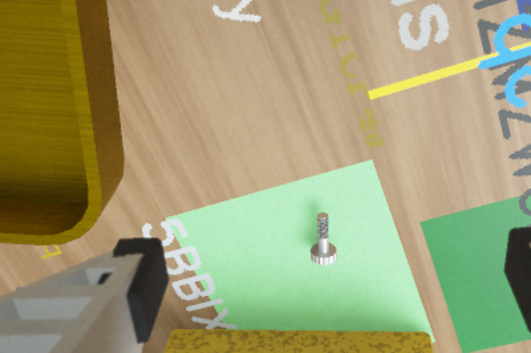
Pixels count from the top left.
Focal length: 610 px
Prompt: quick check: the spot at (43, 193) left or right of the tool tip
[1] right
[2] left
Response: [2]

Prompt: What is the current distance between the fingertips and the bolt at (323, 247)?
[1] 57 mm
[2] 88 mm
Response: [2]

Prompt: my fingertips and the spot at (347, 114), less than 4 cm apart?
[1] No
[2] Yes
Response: [1]

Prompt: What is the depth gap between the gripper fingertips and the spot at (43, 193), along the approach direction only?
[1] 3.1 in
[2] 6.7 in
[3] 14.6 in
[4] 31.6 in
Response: [1]

